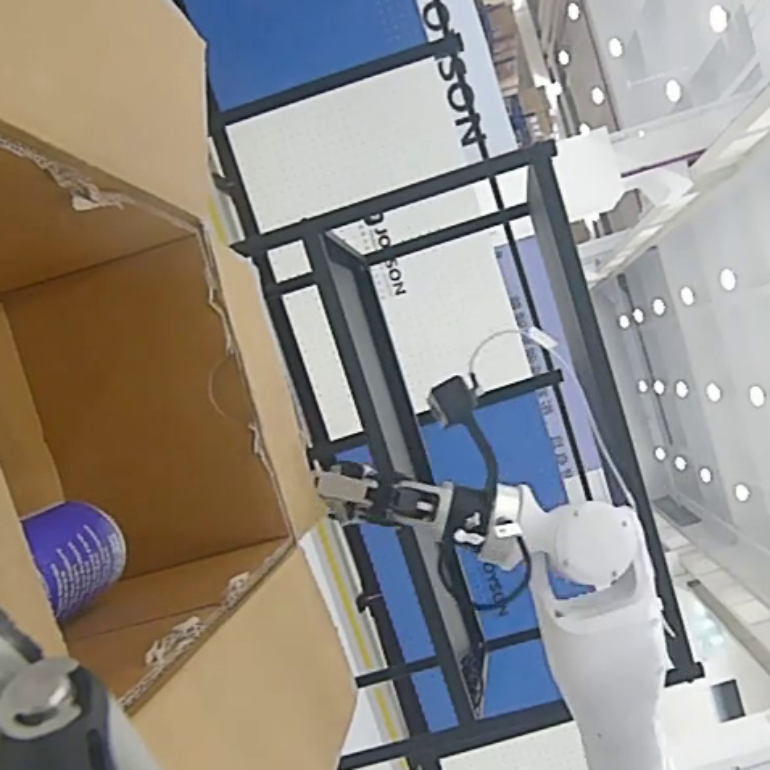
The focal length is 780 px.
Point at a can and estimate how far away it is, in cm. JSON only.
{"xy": [71, 553], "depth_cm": 42.8}
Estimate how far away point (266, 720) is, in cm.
38.3
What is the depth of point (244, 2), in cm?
310.7
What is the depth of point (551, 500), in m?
3.422
